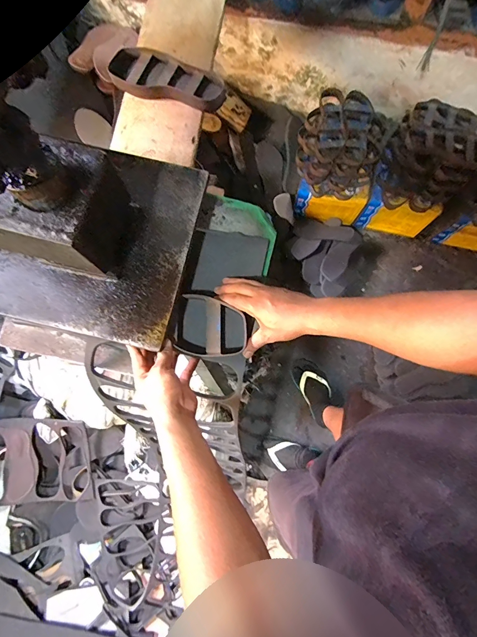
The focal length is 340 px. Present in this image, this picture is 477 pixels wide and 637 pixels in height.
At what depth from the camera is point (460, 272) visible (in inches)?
52.66

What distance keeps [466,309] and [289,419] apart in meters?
1.01

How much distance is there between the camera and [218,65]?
1.08 metres

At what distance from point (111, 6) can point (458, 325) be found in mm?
1265

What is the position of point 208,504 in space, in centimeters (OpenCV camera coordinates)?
(-3.3, 20.0, 36.2)

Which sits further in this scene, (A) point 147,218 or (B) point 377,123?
(B) point 377,123

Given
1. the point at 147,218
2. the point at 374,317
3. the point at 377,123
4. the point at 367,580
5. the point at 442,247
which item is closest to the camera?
the point at 367,580

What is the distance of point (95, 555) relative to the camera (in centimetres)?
111.7

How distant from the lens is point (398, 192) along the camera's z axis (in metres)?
1.18

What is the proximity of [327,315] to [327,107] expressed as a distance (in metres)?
0.90

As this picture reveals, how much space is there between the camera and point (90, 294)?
50.9cm

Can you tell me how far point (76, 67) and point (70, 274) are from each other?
0.80 meters

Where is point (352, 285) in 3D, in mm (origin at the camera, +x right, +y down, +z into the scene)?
(460, -131, 1354)

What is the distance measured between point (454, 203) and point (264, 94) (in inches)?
29.27

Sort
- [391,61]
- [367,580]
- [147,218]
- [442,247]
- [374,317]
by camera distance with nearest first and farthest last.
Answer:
1. [367,580]
2. [374,317]
3. [147,218]
4. [391,61]
5. [442,247]

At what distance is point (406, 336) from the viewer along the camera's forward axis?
393 mm

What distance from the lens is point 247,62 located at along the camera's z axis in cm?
104.1

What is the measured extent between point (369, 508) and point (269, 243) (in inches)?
16.95

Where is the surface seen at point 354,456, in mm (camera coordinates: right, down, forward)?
(131, 156, 378)

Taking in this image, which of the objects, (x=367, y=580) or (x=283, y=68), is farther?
(x=283, y=68)

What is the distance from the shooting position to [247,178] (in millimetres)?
1238

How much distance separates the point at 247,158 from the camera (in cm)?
121.7

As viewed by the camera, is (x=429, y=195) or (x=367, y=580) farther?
(x=429, y=195)
